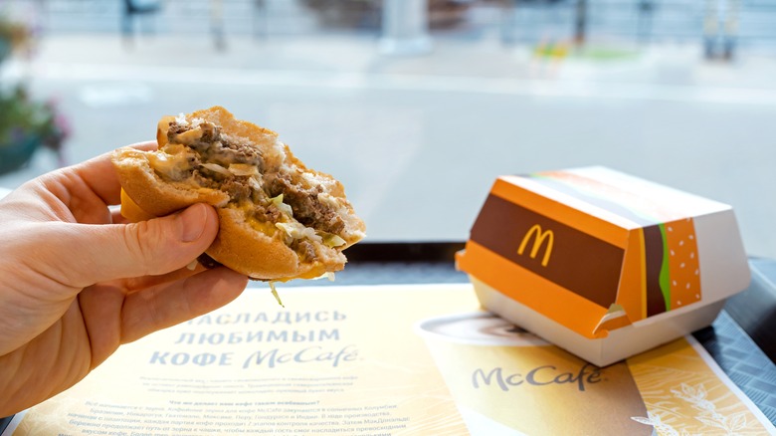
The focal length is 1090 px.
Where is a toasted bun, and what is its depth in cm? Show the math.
Pixel: (234, 216)
Edge pixels: (114, 154), (347, 246)
Size in the image = √((347 − 114)² + (246 − 154)²) = 251 px
True size ≈ 10.2 cm
Depth = focal length × true size / size in the image = 1090 × 10.2 / 251 = 44.3 cm
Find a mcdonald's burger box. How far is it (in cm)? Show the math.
Pixel: (603, 260)
Edge pixels: (462, 250), (748, 272)
Size in the image = √((748 − 462)² + (272 − 250)²) = 287 px
True size ≈ 13.6 cm
Depth = focal length × true size / size in the image = 1090 × 13.6 / 287 = 51.7 cm
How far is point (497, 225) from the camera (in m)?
0.551
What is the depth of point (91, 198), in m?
0.505
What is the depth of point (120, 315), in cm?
48.4
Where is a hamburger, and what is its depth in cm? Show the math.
Pixel: (242, 196)
Edge pixels: (120, 148), (351, 244)
Size in the image = √((351 − 120)² + (244 − 148)²) = 250 px
True size ≈ 10.3 cm
Depth = focal length × true size / size in the image = 1090 × 10.3 / 250 = 44.9 cm
